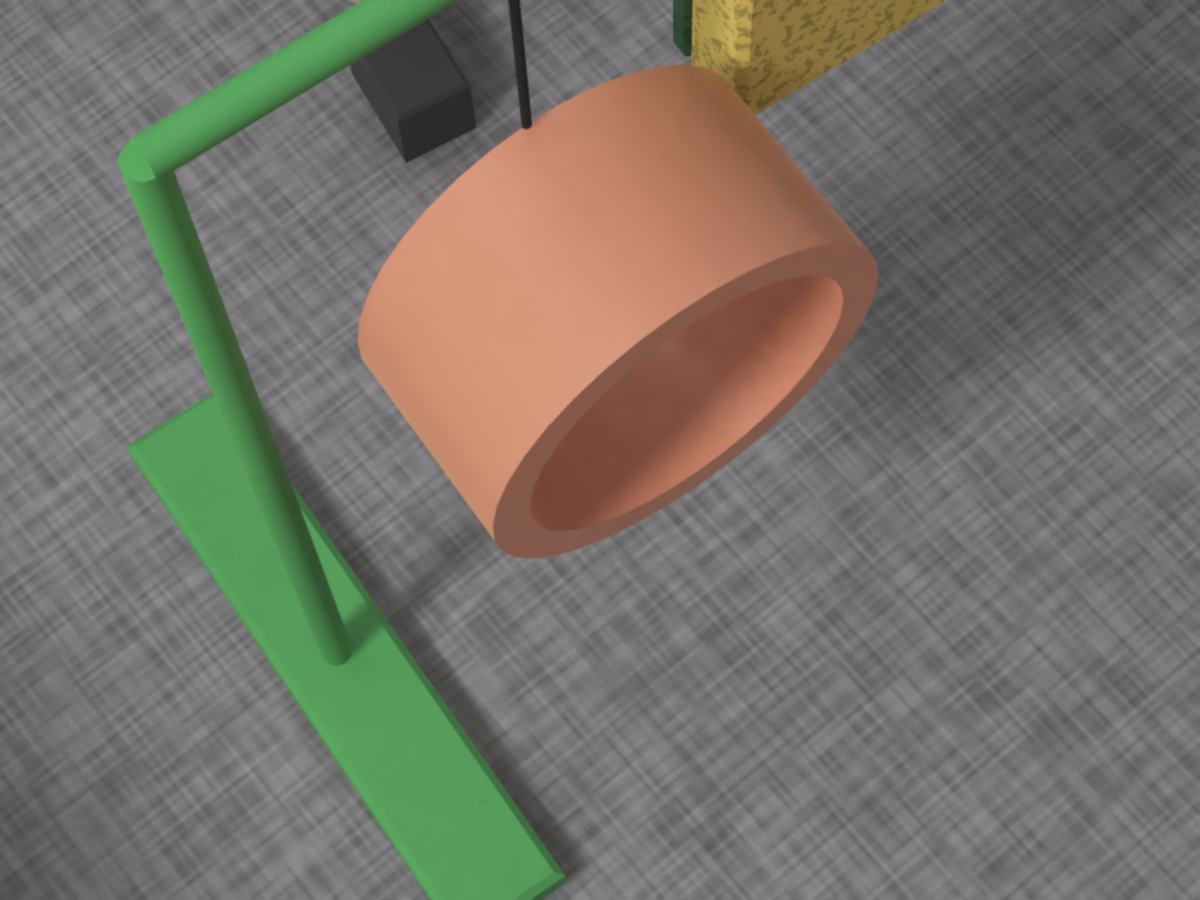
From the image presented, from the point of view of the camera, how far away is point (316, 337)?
0.682 meters

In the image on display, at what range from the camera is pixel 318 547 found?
0.646 m

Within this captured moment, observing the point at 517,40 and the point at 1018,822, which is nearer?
the point at 517,40

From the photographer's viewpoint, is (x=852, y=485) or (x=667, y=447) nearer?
(x=667, y=447)

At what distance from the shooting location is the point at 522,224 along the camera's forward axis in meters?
0.464

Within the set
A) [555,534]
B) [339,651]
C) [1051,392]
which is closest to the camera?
[555,534]

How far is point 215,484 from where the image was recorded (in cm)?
65.3

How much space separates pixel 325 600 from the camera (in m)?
0.591

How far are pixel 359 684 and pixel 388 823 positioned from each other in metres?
0.036

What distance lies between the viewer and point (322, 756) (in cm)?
63.7

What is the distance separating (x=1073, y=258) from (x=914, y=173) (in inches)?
1.96

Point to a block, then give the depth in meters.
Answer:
[417,91], 0.681 meters

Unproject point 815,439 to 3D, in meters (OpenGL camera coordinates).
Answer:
(0.057, 0.003, -0.667)

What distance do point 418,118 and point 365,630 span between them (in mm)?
144

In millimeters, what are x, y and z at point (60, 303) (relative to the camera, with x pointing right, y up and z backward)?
(-147, 40, -688)

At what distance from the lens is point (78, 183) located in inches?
27.62

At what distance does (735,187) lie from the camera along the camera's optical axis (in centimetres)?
47.0

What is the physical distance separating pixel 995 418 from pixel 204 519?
0.687 feet
